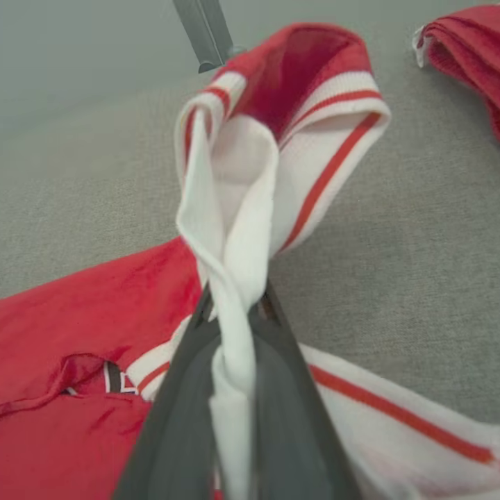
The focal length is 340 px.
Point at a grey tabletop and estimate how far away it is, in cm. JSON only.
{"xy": [476, 278], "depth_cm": 15.6}
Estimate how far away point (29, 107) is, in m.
0.707
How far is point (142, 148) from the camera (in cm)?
29.5
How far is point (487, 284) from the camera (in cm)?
15.4
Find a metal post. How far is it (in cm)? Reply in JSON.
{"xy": [204, 30], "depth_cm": 56.3}
